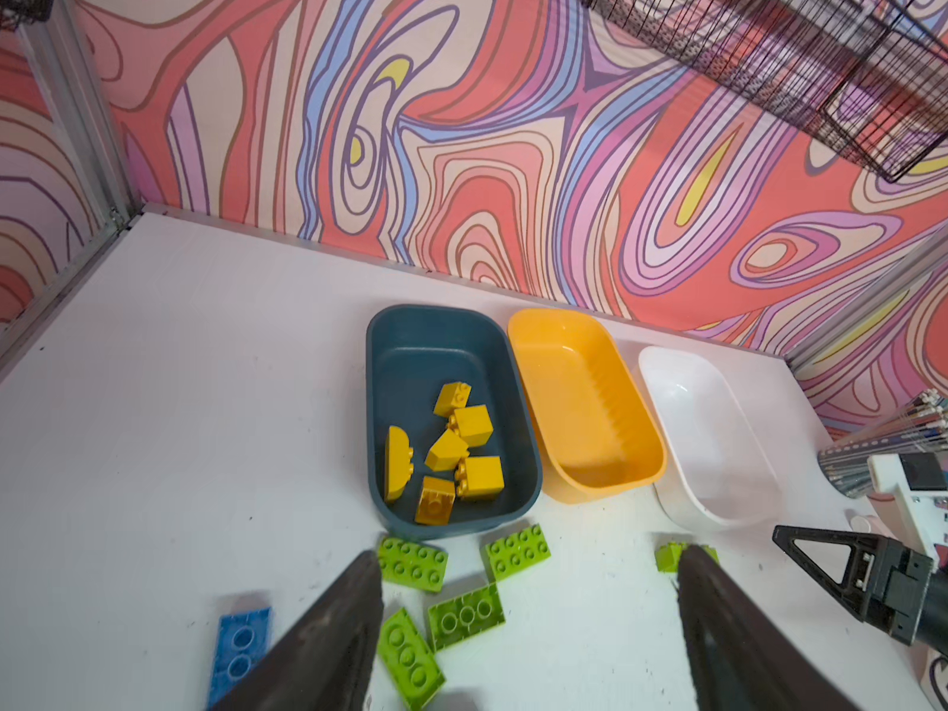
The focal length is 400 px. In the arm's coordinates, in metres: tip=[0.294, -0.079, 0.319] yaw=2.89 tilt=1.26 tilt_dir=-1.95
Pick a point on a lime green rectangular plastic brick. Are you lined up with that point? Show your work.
Lime green rectangular plastic brick: at (404, 653)
Going straight down, the gripper lands at: (366, 707)
Offset right in the image ≈ 0.020 m
Offset up in the image ≈ 0.030 m
Image right, in the arm's axes = (cos(yaw), sin(yaw)) = (cos(2.89), sin(2.89)) = (-0.969, 0.249)
Image up, in the arm's axes = (-sin(yaw), cos(yaw)) = (-0.249, -0.969)
Move = offset right × image right + offset up × image up = 0.020 × (-0.969, 0.249) + 0.030 × (-0.249, -0.969) = (-0.027, -0.024) m
Target = tip + move = (0.294, -0.079) + (-0.027, -0.024) = (0.267, -0.103) m
Distance to move = √((-0.027)² + (-0.024)²) = 0.036 m
Lined up (within 0.02 m)? 0.036 ≥ 0.02, so no
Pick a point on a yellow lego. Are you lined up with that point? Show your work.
Yellow lego: at (436, 499)
Going straight down, the gripper lands at: (366, 707)
Offset right in the image ≈ 0.024 m
Offset up in the image ≈ 0.143 m
Image right, in the arm's axes = (cos(yaw), sin(yaw)) = (cos(2.89), sin(2.89)) = (-0.969, 0.249)
Image up, in the arm's axes = (-sin(yaw), cos(yaw)) = (-0.249, -0.969)
Move = offset right × image right + offset up × image up = 0.024 × (-0.969, 0.249) + 0.143 × (-0.249, -0.969) = (-0.059, -0.133) m
Target = tip + move = (0.294, -0.079) + (-0.059, -0.133) = (0.235, -0.212) m
Distance to move = √((-0.059)² + (-0.133)²) = 0.145 m
Lined up (within 0.02 m)? 0.145 ≥ 0.02, so no
